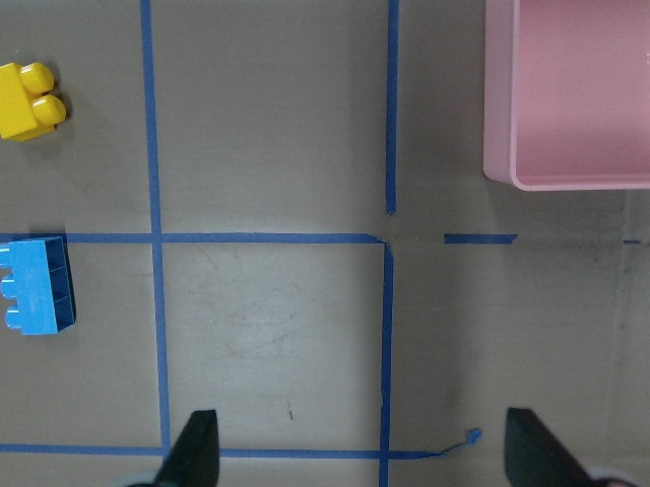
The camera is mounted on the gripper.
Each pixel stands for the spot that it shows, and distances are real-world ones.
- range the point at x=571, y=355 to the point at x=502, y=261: 12.8 cm
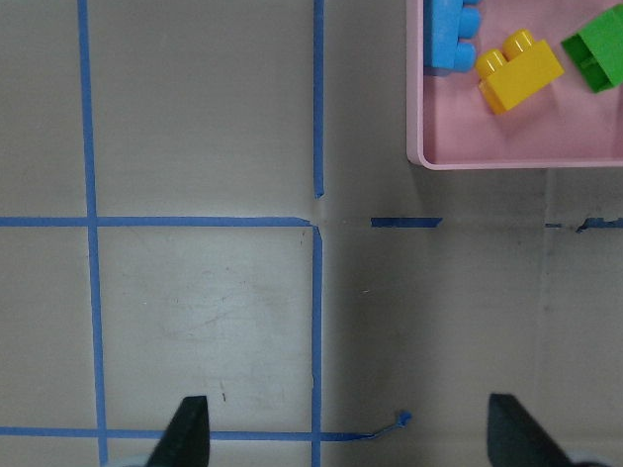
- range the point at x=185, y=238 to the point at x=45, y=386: 23.1 cm
